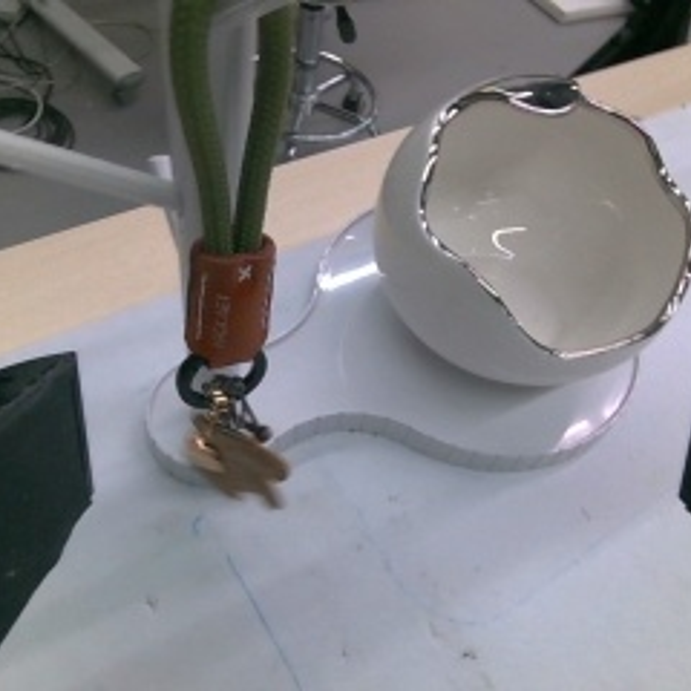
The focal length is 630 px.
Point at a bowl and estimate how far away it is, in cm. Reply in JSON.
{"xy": [536, 231], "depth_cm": 31.4}
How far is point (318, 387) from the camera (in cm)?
28.2
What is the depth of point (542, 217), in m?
0.313
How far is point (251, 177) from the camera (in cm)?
15.0
